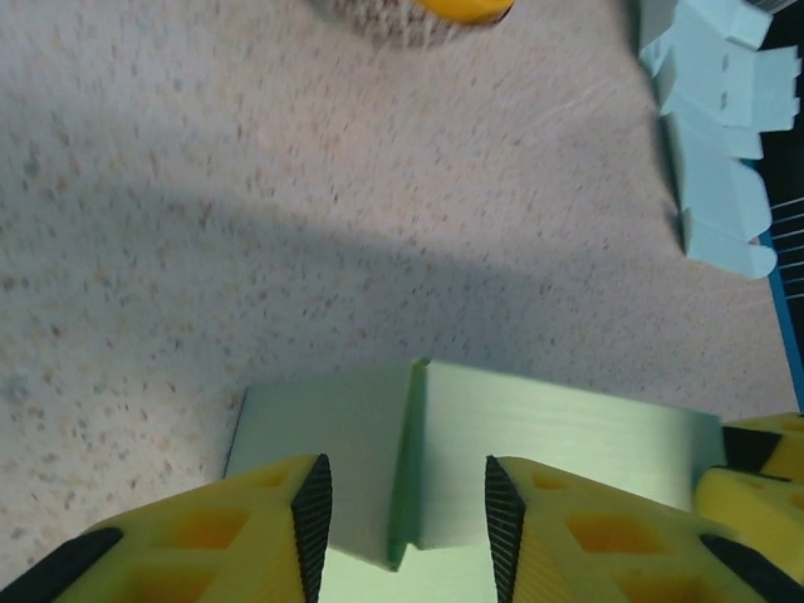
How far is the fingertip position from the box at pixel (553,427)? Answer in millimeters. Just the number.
54

